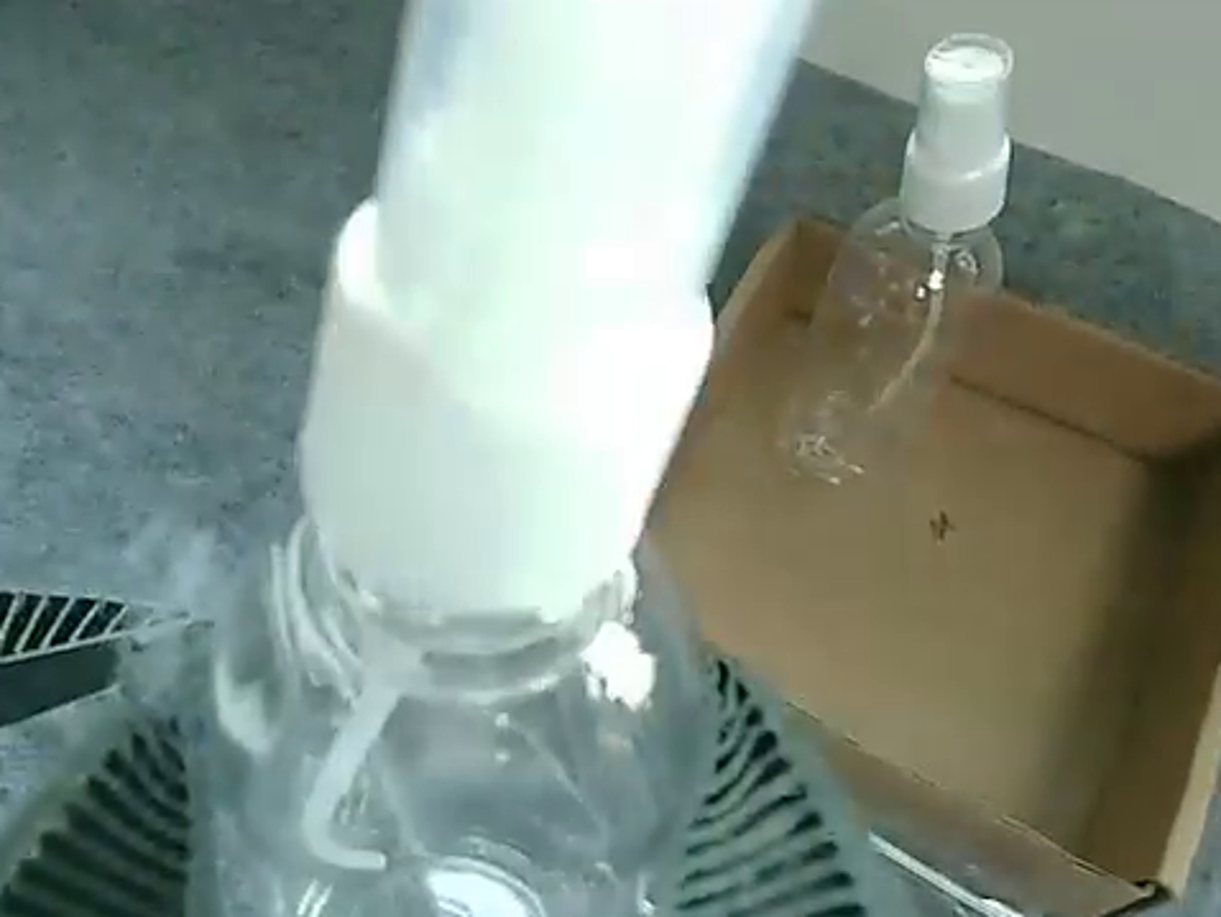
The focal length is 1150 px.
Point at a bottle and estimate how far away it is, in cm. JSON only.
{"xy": [923, 254], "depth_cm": 28.1}
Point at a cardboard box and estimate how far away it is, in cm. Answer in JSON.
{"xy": [1007, 627], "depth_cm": 32.6}
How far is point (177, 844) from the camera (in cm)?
9.6
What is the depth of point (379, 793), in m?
0.10
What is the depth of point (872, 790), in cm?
27.9
